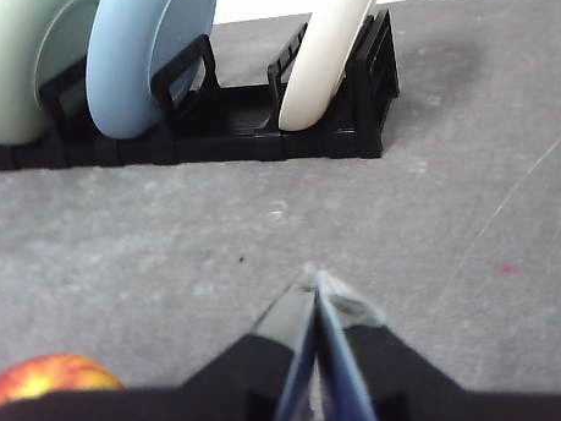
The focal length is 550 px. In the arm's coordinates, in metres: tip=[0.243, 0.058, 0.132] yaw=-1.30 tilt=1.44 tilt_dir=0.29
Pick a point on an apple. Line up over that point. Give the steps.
Apple: pixel (5, 384)
Spot straight below the gripper: below the image
Gap right in the image ≈ -0.134 m
Gap up in the image ≈ 0.044 m
Image right, in the arm's axes = (cos(yaw), sin(yaw)) = (cos(-1.30), sin(-1.30)) = (0.267, -0.964)
Image up, in the arm's axes = (-sin(yaw), cos(yaw)) = (0.964, 0.267)
Move = gap right · image right + gap up · image up = -0.134 · (0.267, -0.964) + 0.044 · (0.964, 0.267) = (0.007, 0.141) m
Goal = tip + move = (0.243, 0.058) + (0.007, 0.141) = (0.250, 0.199) m
Distance to move = √(0.007² + 0.141²) = 0.141 m
Already lined up (within 0.02 m)? 0.141 ≥ 0.02, so no
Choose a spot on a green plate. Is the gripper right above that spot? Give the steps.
Green plate: pixel (33, 38)
Spot straight below the gripper: below the image
Gap right in the image ≈ -0.223 m
Gap up in the image ≈ 0.326 m
Image right, in the arm's axes = (cos(yaw), sin(yaw)) = (cos(-1.30), sin(-1.30)) = (0.267, -0.964)
Image up, in the arm's axes = (-sin(yaw), cos(yaw)) = (0.964, 0.267)
Move = gap right · image right + gap up · image up = -0.223 · (0.267, -0.964) + 0.326 · (0.964, 0.267) = (0.255, 0.302) m
Goal = tip + move = (0.243, 0.058) + (0.255, 0.302) = (0.498, 0.360) m
Distance to move = √(0.255² + 0.302²) = 0.395 m
Lined up (within 0.02 m)? 0.395 ≥ 0.02, so no
